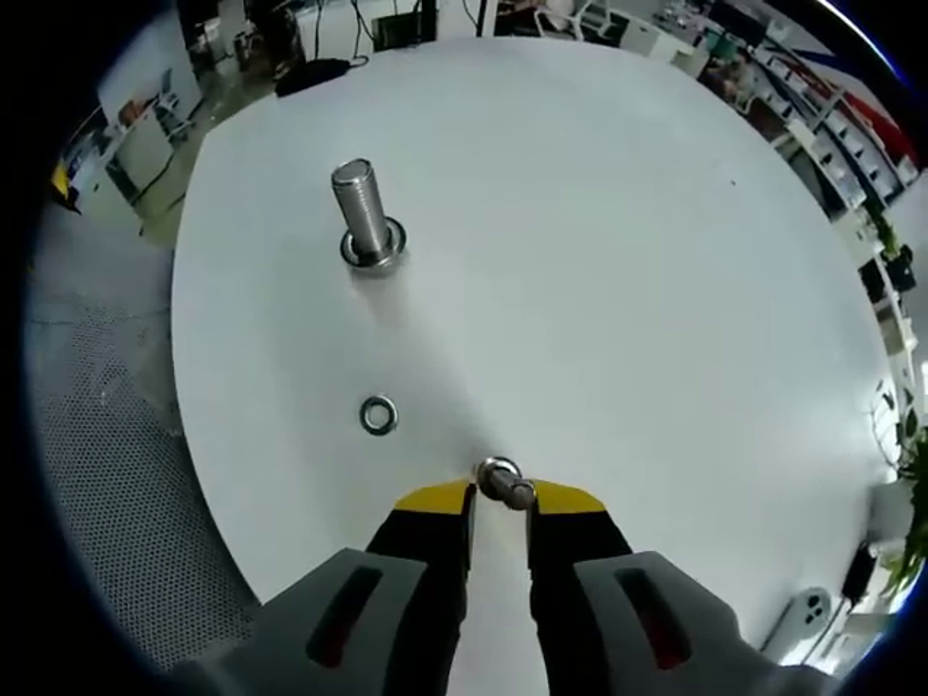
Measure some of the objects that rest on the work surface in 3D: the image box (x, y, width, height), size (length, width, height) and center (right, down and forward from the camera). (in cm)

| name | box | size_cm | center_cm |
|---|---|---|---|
| large silver bolt | [331, 160, 75, 110] | [3.6, 2.2, 6.6] | [-4.9, -5.7, 13.6] |

